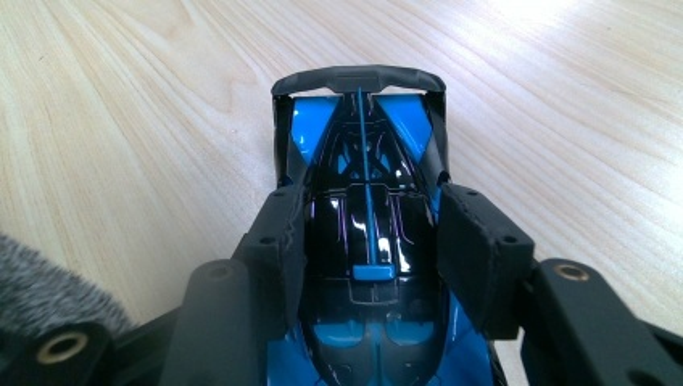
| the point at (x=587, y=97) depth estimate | 18 cm. |
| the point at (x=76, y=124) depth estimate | 17 cm. |
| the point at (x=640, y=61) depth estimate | 19 cm. |
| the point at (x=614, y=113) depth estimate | 17 cm. |
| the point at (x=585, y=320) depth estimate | 5 cm. |
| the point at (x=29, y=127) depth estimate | 17 cm. |
